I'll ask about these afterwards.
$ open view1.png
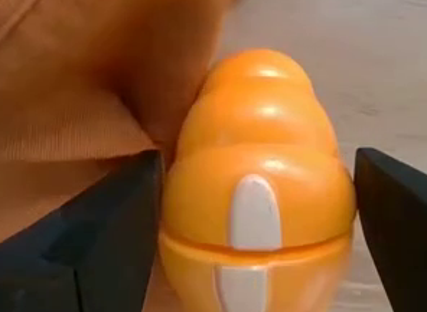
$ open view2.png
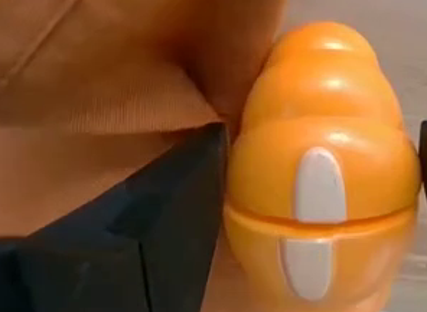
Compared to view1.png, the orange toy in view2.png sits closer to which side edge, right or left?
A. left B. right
B. right
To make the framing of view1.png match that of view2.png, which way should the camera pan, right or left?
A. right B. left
B. left
